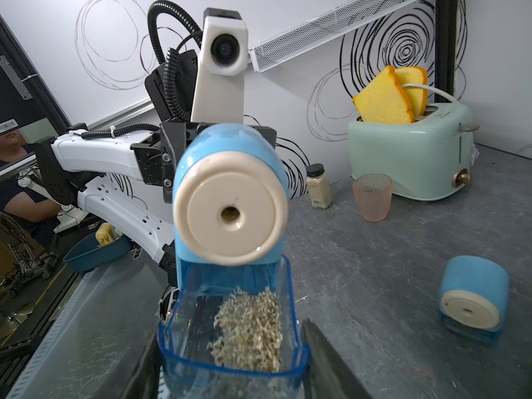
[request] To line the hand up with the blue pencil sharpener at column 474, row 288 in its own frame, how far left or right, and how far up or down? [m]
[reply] right: 0.280 metres, down: 0.119 metres
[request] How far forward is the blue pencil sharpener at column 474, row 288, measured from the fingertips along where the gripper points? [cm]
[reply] roughly 14.2 centimetres
